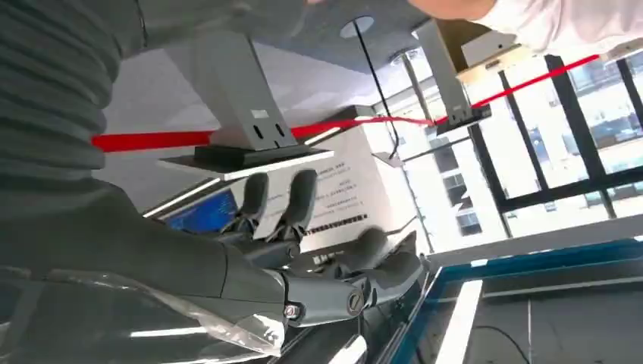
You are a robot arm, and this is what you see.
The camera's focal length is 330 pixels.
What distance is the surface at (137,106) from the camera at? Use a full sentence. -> Looking through the camera, the surface at (137,106) is about 249 cm away.
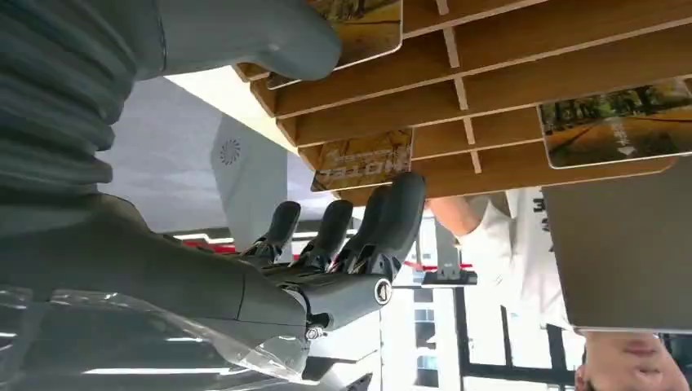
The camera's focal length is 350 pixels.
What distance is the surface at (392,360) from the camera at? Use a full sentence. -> Looking through the camera, the surface at (392,360) is about 489 cm away.
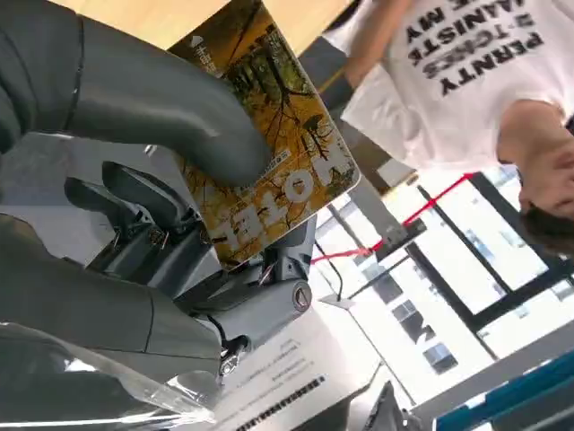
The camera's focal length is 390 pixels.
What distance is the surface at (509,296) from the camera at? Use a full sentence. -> Looking through the camera, the surface at (509,296) is about 447 cm away.
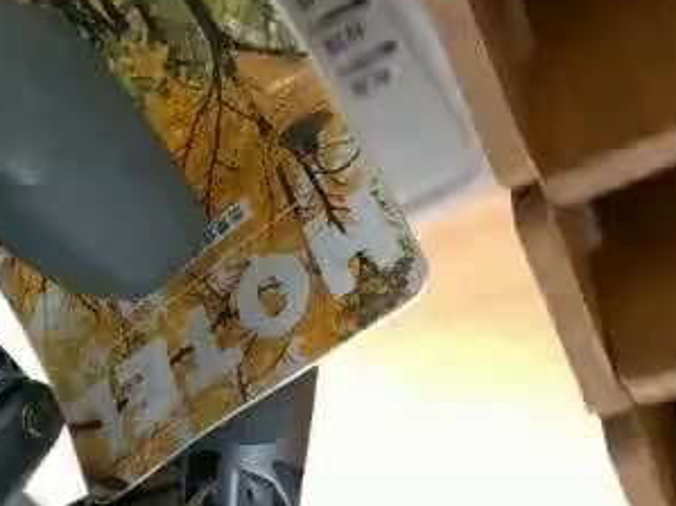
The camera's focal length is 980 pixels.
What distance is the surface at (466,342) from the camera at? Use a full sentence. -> Looking through the camera, the surface at (466,342) is about 23 cm away.
